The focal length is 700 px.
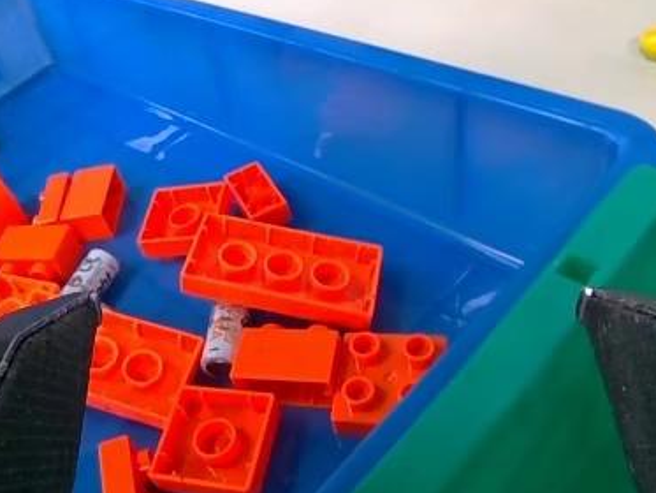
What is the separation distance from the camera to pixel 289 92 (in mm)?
254

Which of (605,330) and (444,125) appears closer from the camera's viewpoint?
(605,330)

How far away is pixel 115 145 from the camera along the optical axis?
1.027ft

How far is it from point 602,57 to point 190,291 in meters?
0.194

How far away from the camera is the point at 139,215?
27.5 cm

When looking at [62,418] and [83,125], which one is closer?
[62,418]

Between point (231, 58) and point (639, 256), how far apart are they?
17.3cm

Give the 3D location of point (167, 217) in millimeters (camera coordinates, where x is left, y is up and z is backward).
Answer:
(61, 11, -261)

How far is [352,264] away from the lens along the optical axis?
22.0cm

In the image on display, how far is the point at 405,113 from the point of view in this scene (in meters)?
0.221

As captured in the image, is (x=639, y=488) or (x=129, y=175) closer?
(x=639, y=488)

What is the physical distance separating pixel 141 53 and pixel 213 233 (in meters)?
0.122

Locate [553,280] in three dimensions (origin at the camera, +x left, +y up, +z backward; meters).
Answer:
(-0.042, -0.007, -0.139)

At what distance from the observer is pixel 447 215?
235 millimetres

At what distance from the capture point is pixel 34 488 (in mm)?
70

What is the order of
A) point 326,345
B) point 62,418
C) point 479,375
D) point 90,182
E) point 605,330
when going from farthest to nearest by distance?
1. point 90,182
2. point 326,345
3. point 479,375
4. point 605,330
5. point 62,418

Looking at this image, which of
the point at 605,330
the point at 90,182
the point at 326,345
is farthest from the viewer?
the point at 90,182

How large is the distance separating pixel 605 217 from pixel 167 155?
0.199 meters

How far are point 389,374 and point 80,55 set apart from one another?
0.249 meters

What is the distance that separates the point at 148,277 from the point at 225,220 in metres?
0.043

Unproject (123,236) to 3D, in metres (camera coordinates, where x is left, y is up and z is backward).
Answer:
(0.080, 0.004, -0.267)

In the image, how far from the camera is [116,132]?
12.57 inches

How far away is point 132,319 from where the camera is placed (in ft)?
0.700
